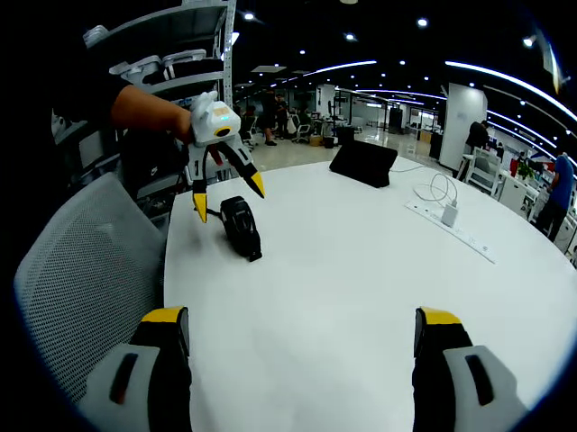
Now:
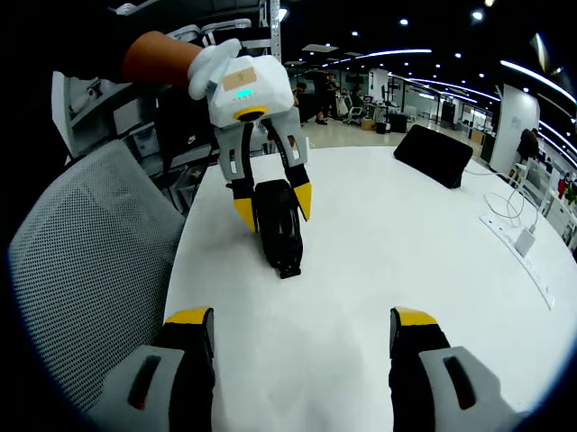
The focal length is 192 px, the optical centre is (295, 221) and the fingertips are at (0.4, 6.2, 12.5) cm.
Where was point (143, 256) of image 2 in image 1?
[136, 273]
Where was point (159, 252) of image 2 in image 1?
[148, 269]
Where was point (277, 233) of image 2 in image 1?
[241, 229]
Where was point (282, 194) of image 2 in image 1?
[239, 204]
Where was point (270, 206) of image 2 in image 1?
[231, 215]
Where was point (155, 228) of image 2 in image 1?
[143, 247]
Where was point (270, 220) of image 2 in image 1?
[234, 220]
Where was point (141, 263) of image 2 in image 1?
[134, 280]
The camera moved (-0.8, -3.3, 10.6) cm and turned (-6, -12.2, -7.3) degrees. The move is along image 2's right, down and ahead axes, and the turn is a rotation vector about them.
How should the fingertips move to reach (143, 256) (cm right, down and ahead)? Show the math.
In image 1: (136, 273)
Lens distortion: too large to triangulate
Depth by eye ≈ 19.9 cm
Right of the camera ≈ -20.9 cm
Down from the camera ≈ 4.9 cm
Offset = (right, down, depth) − fingertips = (-20.9, 4.9, 19.9) − (0.4, 6.2, 12.5) = (-21.3, -1.3, 7.4) cm
Between the fingers? no
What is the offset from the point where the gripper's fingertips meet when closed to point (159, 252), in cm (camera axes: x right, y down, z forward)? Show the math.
In image 1: (148, 269)
Lens distortion: too large to triangulate
Depth by eye ≈ 23.2 cm
Right of the camera ≈ -20.6 cm
Down from the camera ≈ 4.7 cm
Offset = (right, down, depth) − fingertips = (-20.6, 4.7, 23.2) − (0.4, 6.2, 12.5) = (-21.0, -1.5, 10.7) cm
Between the fingers? no
